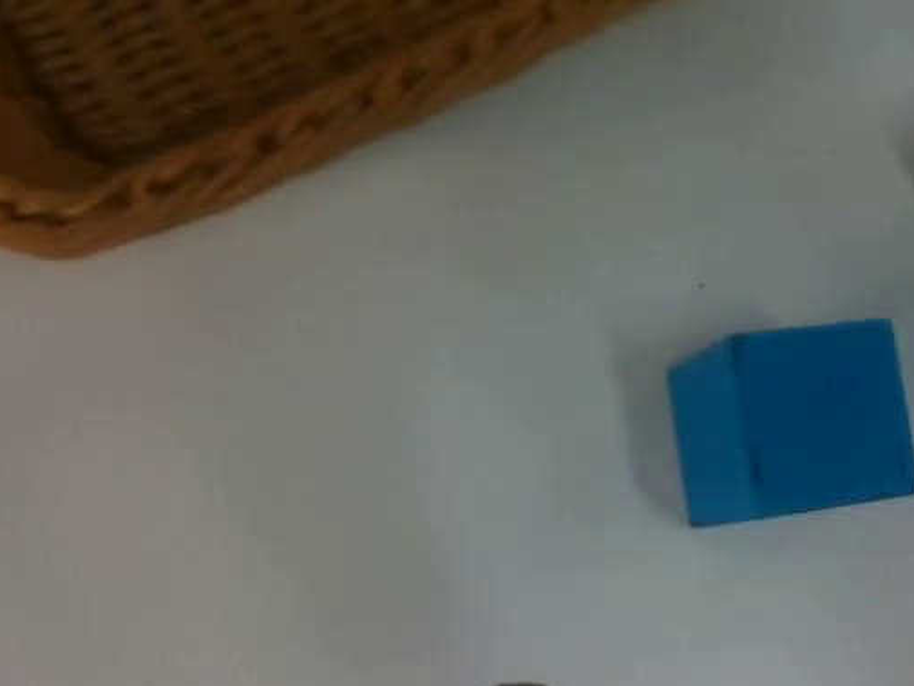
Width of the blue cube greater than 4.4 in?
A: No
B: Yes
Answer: A
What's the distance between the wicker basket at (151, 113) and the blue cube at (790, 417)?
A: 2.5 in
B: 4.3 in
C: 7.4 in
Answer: C
